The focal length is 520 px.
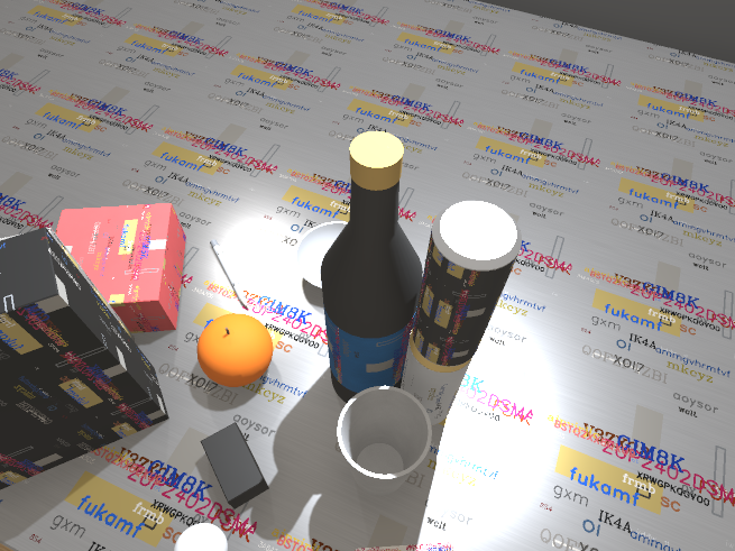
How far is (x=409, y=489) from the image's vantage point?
0.47m

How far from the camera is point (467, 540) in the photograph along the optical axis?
444 millimetres

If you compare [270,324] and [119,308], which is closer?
[119,308]

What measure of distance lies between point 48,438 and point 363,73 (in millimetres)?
663

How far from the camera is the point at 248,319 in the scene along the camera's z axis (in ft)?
1.65

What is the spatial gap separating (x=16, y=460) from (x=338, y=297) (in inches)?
12.71

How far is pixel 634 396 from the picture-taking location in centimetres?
52.5

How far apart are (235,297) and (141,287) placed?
0.10 m

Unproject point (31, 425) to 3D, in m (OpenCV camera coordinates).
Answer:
(-0.268, 0.120, 0.412)

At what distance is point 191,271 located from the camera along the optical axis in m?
0.61

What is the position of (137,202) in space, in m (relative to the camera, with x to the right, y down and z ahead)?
(-0.294, -0.093, 0.668)

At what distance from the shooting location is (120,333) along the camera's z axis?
0.45 metres

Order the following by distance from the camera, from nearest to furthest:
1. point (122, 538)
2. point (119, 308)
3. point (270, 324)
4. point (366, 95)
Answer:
1. point (122, 538)
2. point (119, 308)
3. point (270, 324)
4. point (366, 95)

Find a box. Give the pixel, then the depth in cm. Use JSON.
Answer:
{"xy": [26, 365], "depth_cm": 35.6}

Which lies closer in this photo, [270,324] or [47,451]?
[47,451]

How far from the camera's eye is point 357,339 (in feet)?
1.29

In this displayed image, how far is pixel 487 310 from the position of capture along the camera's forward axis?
0.33 metres

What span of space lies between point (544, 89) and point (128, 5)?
28.90 inches
